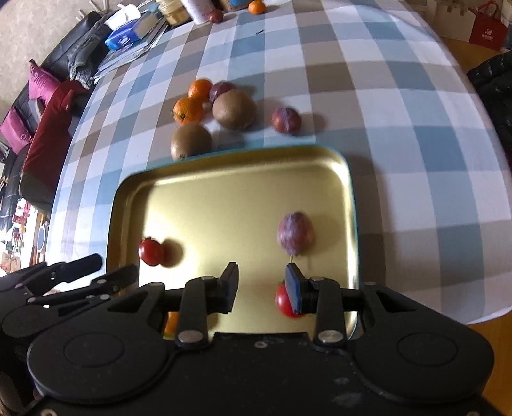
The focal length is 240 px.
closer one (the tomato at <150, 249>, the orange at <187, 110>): The tomato
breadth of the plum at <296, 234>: 3.6 cm
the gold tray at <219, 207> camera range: 27.9 cm
